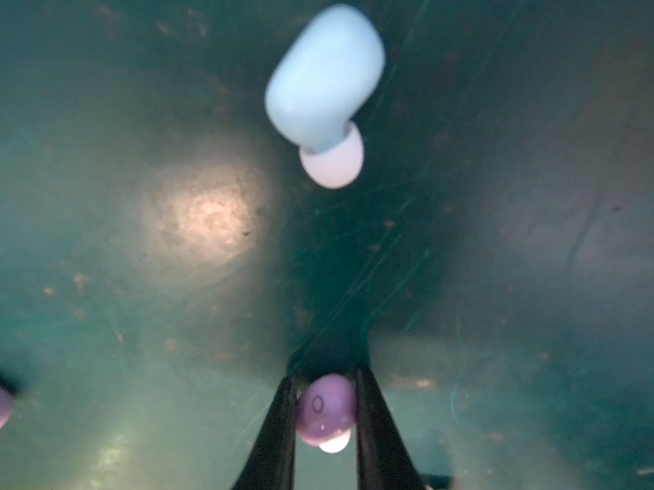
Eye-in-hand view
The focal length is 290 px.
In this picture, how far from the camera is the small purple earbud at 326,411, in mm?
87 mm

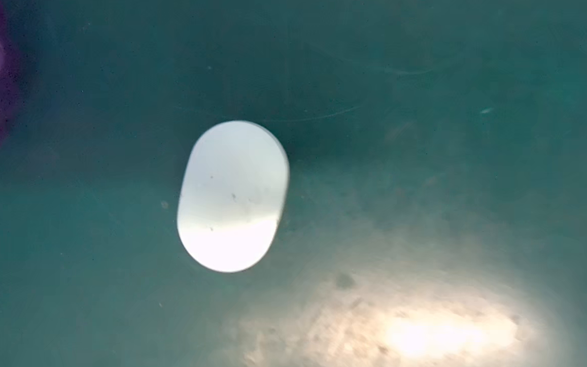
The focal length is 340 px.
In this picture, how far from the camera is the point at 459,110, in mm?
161 mm

